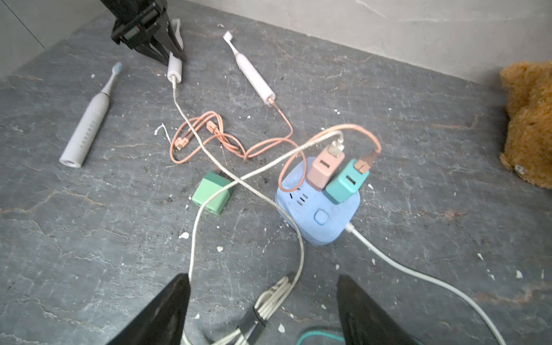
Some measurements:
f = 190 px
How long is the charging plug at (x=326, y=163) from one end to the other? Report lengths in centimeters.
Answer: 6.0cm
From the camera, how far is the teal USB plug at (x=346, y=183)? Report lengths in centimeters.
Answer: 21.6cm
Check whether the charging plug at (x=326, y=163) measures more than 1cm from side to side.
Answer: Yes
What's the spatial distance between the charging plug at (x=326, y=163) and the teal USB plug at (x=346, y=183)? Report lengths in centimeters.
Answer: 3.1cm
